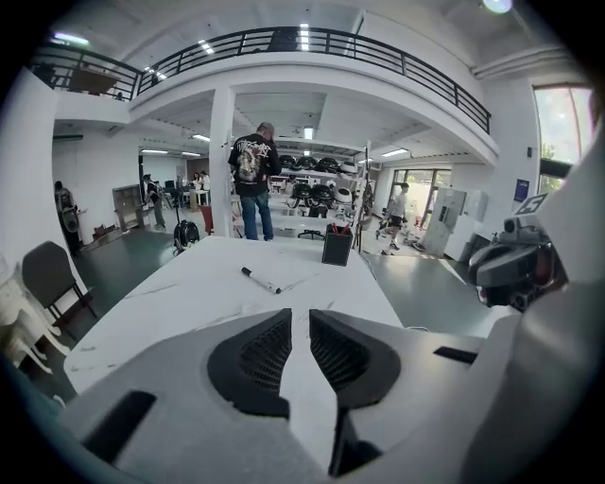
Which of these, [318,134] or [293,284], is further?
[318,134]

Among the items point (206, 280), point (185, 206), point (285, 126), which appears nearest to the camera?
point (206, 280)

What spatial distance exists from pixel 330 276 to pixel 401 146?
502.9cm

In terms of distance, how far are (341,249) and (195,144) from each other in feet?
21.210

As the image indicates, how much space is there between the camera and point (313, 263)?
50.3 centimetres

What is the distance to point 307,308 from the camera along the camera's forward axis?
0.315 m

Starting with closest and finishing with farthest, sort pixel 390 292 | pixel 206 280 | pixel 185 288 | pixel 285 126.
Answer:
pixel 185 288, pixel 206 280, pixel 390 292, pixel 285 126

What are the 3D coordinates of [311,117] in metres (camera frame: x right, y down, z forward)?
(0.237, -2.928, 2.805)

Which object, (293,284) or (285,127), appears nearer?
(293,284)

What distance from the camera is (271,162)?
151.2 centimetres

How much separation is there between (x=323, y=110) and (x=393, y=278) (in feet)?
10.215

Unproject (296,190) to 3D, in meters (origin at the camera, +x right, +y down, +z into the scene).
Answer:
(-0.079, -0.745, 2.089)

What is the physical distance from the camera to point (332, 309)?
1.038ft

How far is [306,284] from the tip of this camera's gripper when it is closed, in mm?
296

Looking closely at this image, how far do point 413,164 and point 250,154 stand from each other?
5.857 metres

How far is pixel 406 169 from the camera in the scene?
4.627m

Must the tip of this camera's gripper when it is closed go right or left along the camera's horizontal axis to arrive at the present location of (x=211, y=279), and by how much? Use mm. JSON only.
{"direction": "left", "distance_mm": 270}

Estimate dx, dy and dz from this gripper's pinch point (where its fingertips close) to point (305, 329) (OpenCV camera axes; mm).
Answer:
(1, 129, 153)

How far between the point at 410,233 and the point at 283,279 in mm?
5356

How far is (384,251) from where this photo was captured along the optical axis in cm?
290.7

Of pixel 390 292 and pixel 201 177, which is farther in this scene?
pixel 201 177

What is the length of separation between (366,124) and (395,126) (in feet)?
2.282

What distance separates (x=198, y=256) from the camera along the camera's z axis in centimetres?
46.1

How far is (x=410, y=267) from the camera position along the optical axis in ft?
6.752

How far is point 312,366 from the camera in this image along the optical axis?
0.193 metres

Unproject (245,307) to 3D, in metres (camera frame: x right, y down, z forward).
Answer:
(-0.129, 0.156, 0.297)

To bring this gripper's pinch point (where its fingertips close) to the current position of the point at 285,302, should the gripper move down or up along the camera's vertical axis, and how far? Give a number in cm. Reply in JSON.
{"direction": "down", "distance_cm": 9.9}
